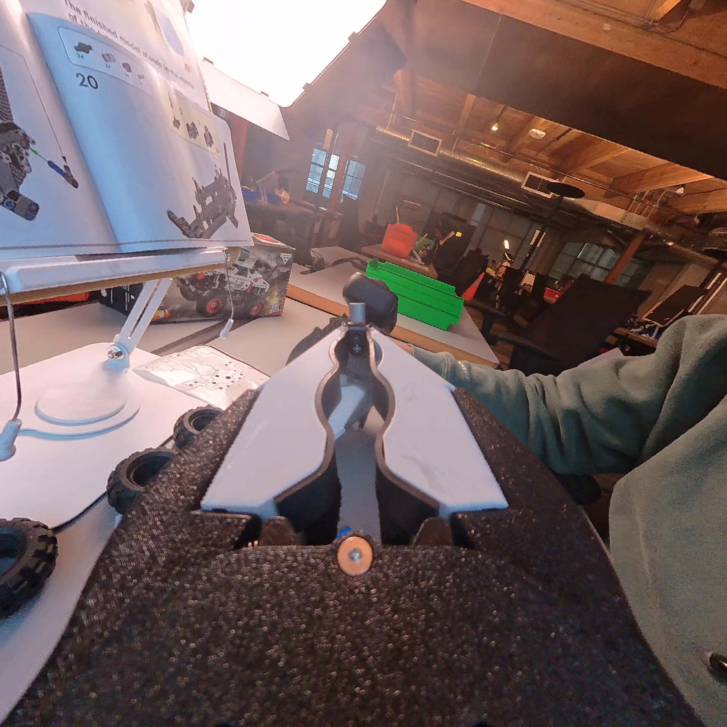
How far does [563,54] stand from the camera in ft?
9.64

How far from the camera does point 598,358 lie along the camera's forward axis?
2514 mm

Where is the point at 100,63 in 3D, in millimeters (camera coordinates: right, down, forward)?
(-163, -186, 189)

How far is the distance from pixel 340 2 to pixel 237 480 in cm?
65.7

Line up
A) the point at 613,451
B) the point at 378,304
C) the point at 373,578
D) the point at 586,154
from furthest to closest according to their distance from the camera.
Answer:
the point at 586,154 > the point at 613,451 > the point at 378,304 > the point at 373,578

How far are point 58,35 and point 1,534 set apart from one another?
0.934 ft

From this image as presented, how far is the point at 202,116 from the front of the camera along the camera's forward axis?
29.1 centimetres

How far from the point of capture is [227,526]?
6.0cm

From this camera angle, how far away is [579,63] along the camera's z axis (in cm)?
295.3

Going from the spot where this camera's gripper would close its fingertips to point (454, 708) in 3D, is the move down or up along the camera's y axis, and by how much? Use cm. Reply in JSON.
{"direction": "down", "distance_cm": 5.7}

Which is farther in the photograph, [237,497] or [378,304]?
[378,304]

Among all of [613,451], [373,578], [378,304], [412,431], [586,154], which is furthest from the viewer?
[586,154]

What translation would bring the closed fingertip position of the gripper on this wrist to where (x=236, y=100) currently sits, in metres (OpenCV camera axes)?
(-0.220, -0.440, 0.375)

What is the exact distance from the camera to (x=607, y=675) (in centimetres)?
4.0

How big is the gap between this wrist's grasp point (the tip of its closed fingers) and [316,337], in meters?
0.17

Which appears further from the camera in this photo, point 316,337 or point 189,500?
point 316,337

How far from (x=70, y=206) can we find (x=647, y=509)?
1.704 ft

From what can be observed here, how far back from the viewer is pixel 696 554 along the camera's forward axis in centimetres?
25.1

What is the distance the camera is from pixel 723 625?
0.22 m

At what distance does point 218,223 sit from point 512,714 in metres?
0.37

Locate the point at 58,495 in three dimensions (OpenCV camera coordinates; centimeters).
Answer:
(-21.7, 9.4, 21.7)

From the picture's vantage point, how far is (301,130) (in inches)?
24.43

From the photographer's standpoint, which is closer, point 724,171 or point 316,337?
point 316,337

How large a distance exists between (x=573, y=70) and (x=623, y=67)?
0.43 m

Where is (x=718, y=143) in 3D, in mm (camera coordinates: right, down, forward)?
(3484, -2160, 2997)

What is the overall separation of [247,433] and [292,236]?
14.203ft

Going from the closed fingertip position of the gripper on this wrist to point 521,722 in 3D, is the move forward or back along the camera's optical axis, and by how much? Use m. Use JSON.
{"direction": "back", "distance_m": 0.116}
